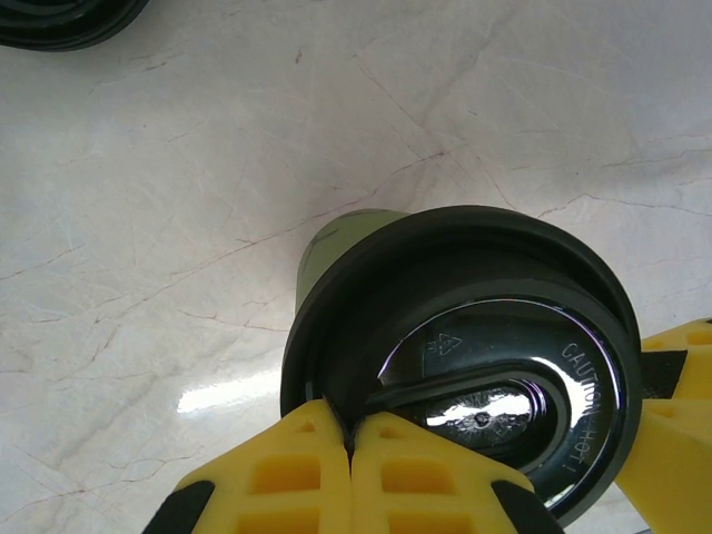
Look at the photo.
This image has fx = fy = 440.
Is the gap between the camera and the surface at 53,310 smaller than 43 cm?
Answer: yes
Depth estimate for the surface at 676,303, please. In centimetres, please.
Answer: 25.6
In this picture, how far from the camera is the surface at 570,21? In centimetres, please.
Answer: 19.9
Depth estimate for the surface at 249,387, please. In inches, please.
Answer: 8.4
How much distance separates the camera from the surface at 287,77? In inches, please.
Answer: 7.1
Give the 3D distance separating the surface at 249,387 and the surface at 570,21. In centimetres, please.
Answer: 23.0
